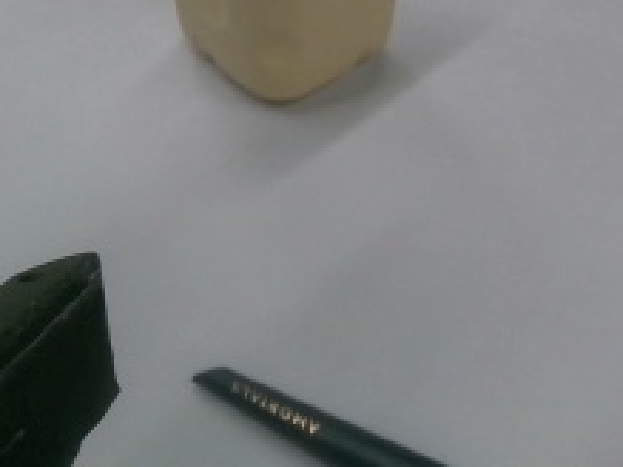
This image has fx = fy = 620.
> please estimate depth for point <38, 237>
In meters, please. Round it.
0.23m or so.
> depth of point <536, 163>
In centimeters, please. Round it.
Depth: 26cm.
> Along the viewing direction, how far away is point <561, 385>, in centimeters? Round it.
20cm or so.
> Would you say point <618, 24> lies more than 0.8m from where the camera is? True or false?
false
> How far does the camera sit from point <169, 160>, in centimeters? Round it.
Somewhere near 26cm.
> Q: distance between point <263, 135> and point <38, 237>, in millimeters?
Estimated: 99mm.
